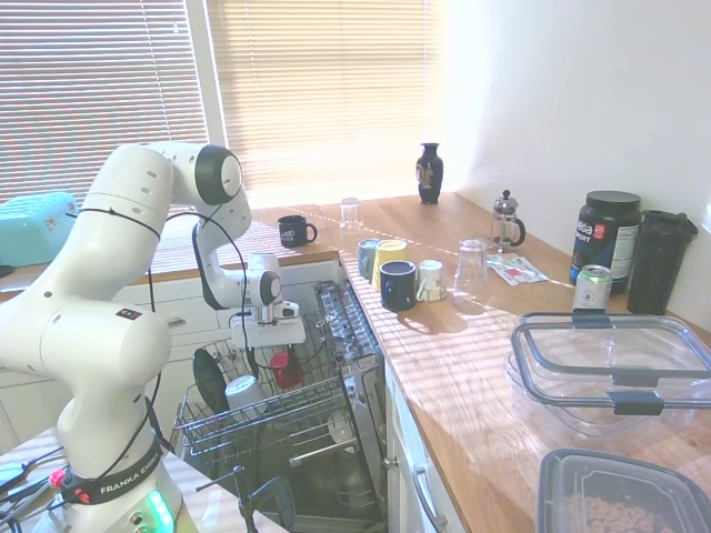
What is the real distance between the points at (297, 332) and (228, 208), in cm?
45.3
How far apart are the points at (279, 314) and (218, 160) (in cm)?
54.5
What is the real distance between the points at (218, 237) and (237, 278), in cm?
16.9
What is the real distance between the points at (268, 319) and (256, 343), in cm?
8.7
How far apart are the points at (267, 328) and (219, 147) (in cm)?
58.6
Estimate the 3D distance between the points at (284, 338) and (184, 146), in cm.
61.6
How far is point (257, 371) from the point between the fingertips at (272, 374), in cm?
4.5
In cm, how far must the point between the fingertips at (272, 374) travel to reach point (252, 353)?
8.6
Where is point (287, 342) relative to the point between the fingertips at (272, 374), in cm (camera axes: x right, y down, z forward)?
4.3, -9.4, -1.7
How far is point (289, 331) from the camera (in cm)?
118.5
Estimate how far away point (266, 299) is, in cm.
105.6
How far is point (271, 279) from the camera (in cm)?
106.7
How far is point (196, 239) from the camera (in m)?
0.946
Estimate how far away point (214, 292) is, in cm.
104.8
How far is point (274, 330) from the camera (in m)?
1.181
